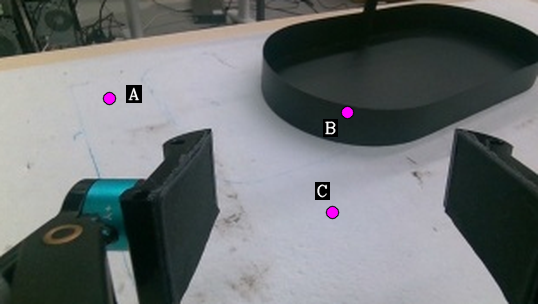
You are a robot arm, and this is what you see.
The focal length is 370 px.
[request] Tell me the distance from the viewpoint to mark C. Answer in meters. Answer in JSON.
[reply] {"result_m": 0.207}
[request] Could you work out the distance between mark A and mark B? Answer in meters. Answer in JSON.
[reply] {"result_m": 0.181}
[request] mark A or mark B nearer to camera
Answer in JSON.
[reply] {"result": "mark B"}
